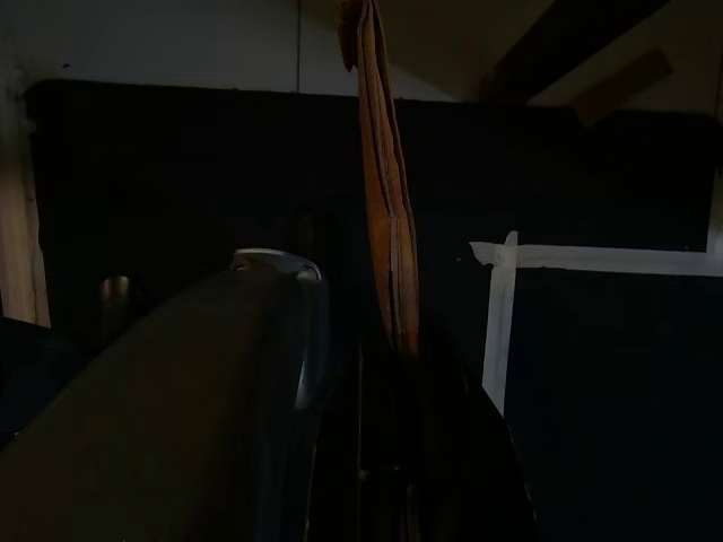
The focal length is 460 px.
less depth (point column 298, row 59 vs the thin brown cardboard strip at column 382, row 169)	the thin brown cardboard strip at column 382, row 169
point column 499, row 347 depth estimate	25.4 in
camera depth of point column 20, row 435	4.1 in
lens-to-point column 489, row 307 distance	25.1 in
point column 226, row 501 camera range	3.5 in
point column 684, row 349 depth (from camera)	25.6 in
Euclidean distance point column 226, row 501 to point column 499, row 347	23.8 in
